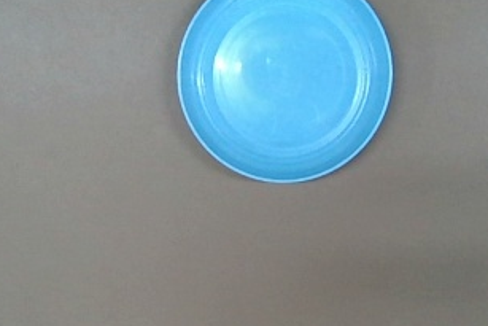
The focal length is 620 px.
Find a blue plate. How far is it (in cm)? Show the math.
Pixel: (286, 53)
Opposite edges: (178, 73), (391, 73)
Size in the image = 391 − 178 = 213 px
Physical size ≈ 19.8 cm
Distance from the camera = focal length × physical size ÷ size in the image = 620 × 19.8 ÷ 213 = 57.6 cm
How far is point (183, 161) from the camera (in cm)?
61.2
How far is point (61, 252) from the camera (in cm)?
62.9
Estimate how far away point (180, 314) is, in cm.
63.4
